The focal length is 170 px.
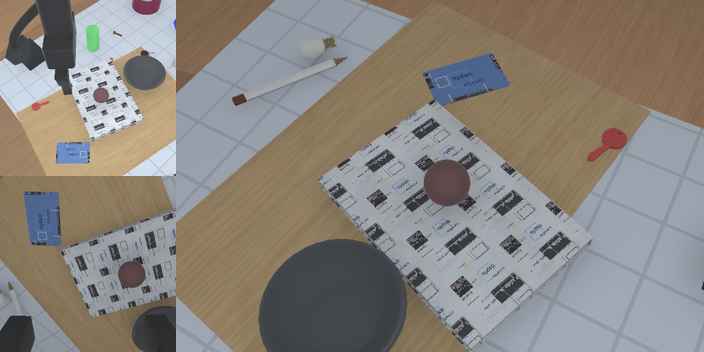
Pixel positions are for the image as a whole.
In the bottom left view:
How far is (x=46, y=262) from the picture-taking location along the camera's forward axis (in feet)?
1.031

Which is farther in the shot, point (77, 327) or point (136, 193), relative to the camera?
point (77, 327)

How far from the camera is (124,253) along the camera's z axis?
0.928 feet

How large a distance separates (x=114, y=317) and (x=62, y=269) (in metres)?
0.153

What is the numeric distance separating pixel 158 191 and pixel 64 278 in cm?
21.5

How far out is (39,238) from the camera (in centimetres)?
29.5

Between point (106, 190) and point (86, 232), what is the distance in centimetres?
7.1

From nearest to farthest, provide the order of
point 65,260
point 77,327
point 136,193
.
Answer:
point 136,193, point 65,260, point 77,327

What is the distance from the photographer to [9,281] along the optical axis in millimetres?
336

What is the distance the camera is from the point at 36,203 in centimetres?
27.1

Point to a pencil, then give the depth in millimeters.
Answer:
[15, 300], 344 millimeters

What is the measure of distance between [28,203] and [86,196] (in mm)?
92

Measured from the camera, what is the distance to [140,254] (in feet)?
0.927

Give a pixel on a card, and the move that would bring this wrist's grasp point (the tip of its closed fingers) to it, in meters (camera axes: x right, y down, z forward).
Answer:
(43, 217), offset (-0.072, -0.107, 0.190)

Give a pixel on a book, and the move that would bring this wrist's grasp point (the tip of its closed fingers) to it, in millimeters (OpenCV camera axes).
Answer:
(148, 245), offset (97, -62, 185)

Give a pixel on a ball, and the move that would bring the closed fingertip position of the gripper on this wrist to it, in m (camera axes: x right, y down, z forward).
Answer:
(131, 274), offset (0.064, -0.017, 0.163)

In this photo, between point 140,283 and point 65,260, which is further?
point 65,260

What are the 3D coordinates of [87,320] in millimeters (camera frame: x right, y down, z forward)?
(-2, 119, 367)

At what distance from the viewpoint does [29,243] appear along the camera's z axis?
0.988ft

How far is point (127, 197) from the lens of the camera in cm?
26.2

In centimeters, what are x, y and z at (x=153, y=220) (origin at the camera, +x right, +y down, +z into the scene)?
(9.8, -6.6, 25.8)
